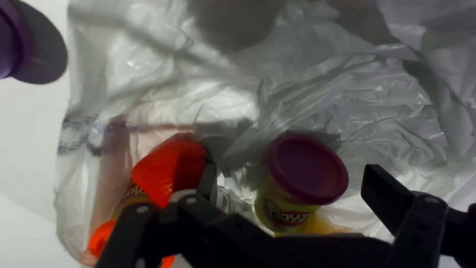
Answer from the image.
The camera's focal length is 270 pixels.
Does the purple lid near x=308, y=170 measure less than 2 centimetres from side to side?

No.

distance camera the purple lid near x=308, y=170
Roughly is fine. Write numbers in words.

Seventeen centimetres.

